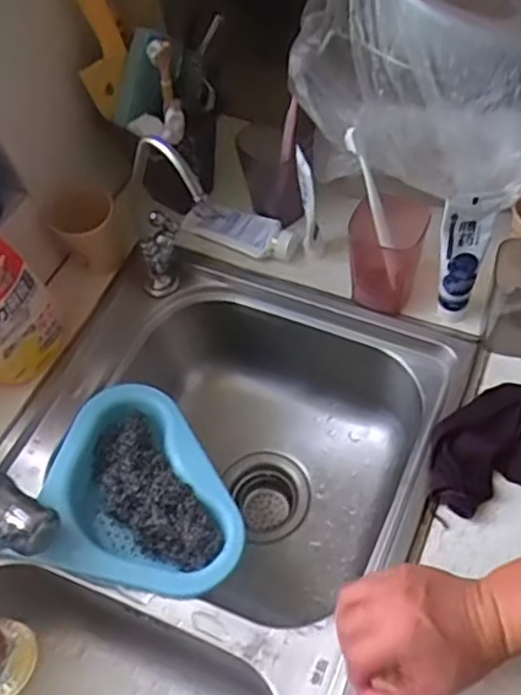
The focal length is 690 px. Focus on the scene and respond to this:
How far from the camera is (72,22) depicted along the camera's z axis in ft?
2.359

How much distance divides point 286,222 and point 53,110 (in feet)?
0.909

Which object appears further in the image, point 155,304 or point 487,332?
point 155,304

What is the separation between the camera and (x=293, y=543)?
0.792 m

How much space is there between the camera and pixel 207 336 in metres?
0.829

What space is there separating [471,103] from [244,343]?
361mm

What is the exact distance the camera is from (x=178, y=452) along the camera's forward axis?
69.0cm

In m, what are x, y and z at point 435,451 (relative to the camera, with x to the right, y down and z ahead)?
(0.162, 0.096, 0.627)

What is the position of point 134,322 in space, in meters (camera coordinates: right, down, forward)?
(-0.148, -0.029, 0.840)

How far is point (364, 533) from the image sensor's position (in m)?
0.771

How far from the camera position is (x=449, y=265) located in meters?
0.665

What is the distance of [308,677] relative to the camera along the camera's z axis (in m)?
0.567

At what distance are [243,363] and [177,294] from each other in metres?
0.114

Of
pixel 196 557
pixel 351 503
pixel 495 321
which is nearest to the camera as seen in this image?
pixel 196 557

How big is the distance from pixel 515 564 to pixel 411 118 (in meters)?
0.438

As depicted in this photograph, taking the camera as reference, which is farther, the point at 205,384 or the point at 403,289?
the point at 205,384

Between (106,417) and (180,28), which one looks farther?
(180,28)

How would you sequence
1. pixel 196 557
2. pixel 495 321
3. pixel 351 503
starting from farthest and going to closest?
1. pixel 351 503
2. pixel 495 321
3. pixel 196 557

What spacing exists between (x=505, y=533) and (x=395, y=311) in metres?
0.263

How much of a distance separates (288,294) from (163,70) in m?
0.260

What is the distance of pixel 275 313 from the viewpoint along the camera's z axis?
0.780 metres

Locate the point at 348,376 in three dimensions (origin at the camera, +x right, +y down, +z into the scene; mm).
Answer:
(103, 34, 793)

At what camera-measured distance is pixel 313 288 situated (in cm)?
78.2
